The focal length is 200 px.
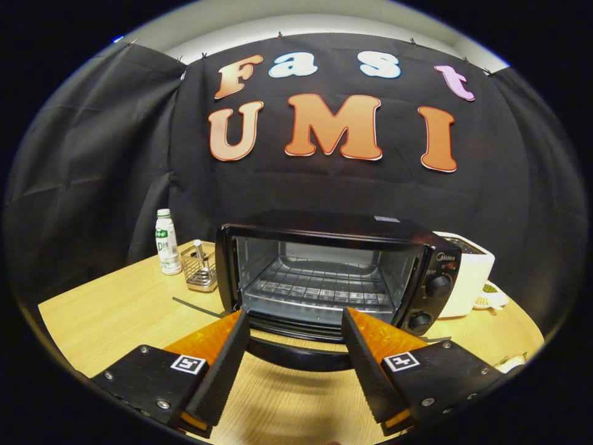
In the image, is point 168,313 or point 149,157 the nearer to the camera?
point 168,313

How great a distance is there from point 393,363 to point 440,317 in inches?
13.51

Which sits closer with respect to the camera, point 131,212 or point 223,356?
point 223,356

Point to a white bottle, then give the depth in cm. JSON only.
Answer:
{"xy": [166, 242], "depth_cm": 41.3}

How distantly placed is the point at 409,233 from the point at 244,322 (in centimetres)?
23.7

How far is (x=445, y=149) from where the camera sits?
1.749 feet

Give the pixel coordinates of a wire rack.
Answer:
(321, 287)

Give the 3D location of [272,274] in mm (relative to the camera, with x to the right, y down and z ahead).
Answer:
(-47, 117, 389)

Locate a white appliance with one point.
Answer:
(469, 272)

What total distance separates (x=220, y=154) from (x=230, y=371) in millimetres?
881

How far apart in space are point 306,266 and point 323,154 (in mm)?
448

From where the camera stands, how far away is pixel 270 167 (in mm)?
729

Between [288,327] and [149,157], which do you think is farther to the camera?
[149,157]

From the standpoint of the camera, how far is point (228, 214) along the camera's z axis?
2.698 ft

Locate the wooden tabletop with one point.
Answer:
[117,309]

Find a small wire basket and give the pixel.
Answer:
(200, 269)

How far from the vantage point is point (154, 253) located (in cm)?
83.7

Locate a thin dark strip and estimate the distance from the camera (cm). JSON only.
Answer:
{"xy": [195, 307], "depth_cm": 32.1}

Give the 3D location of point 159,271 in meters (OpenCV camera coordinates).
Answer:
(-0.376, 0.150, 0.448)

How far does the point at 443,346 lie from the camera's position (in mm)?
58

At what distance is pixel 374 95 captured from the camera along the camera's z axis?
1.862ft

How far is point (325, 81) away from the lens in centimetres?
60.8

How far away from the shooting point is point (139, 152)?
0.714m
